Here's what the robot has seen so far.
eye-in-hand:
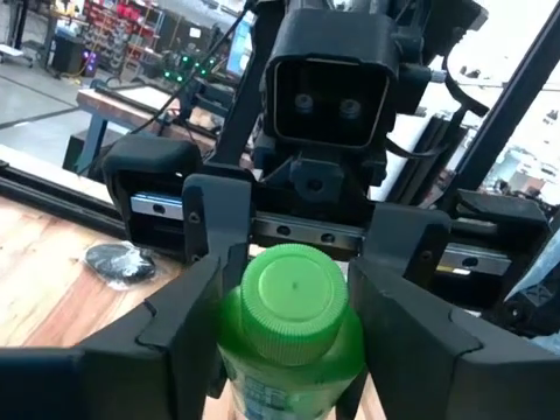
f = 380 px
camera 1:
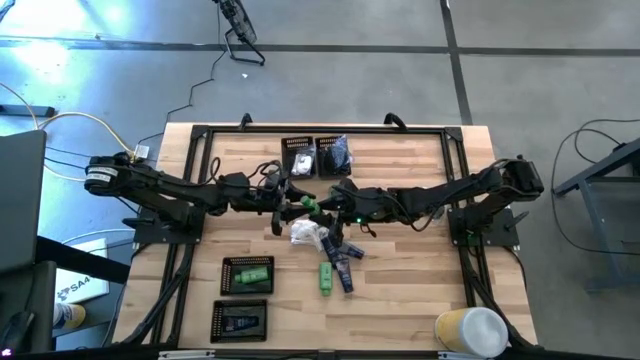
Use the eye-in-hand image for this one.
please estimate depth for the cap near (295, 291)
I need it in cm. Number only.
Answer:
8.1
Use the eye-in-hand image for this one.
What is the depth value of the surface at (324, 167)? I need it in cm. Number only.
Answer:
16.5
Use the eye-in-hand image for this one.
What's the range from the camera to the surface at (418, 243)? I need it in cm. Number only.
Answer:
14.8
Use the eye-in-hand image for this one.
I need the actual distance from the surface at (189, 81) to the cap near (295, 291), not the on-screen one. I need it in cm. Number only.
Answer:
170.1
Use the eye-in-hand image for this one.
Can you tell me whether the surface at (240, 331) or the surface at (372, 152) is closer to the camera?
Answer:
surface at (240, 331)
